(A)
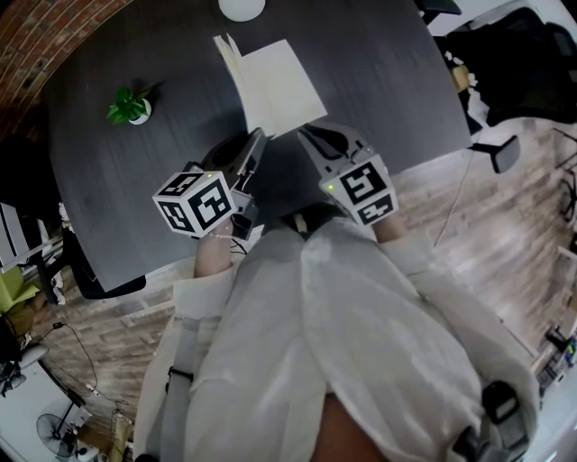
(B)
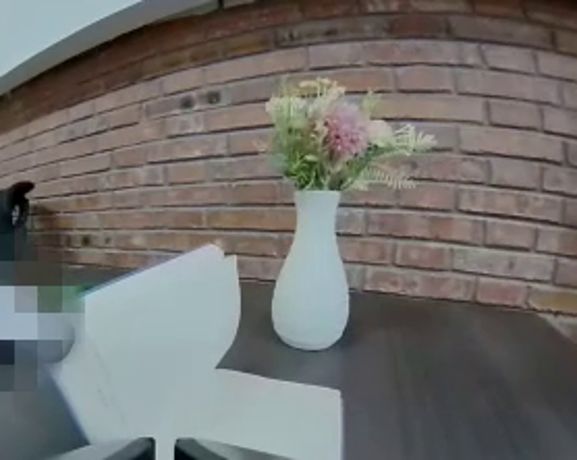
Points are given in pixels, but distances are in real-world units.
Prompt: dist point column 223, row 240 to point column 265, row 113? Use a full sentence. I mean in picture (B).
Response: Measured in 3D, the distance from point column 223, row 240 to point column 265, row 113 is 12.4 inches.

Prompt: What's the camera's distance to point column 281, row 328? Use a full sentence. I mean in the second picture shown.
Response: The range from the camera to point column 281, row 328 is 16.4 inches.

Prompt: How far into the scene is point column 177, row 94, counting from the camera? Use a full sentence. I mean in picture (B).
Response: Seen from the camera, point column 177, row 94 lies at a depth of 29.6 inches.

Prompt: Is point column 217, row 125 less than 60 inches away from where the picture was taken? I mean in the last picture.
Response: Yes

